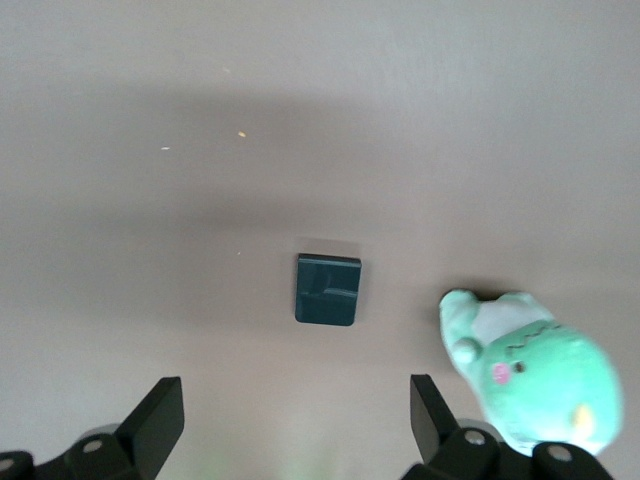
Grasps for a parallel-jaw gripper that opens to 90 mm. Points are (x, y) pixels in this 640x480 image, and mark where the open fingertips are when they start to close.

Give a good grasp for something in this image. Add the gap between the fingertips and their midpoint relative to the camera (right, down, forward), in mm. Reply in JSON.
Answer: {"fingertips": [[288, 286], [365, 293]], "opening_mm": 90, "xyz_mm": [5, 57, 454]}

